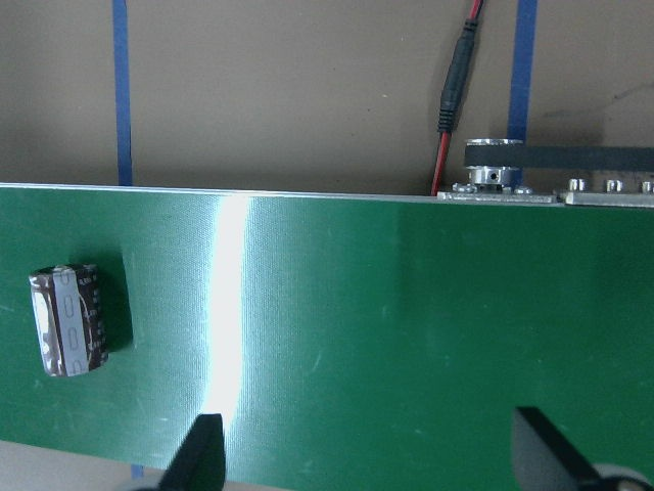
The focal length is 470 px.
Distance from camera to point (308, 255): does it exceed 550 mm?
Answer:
nope
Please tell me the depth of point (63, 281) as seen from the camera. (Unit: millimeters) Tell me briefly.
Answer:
Maybe 232 mm.
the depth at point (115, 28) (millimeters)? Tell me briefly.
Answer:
Estimated at 299 mm.
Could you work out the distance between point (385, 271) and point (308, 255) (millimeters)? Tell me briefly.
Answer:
roughly 38 mm
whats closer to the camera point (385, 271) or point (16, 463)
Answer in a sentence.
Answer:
Point (385, 271) is closest.
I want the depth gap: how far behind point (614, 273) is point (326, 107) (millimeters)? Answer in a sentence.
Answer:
Point (326, 107) is 79 mm farther back.
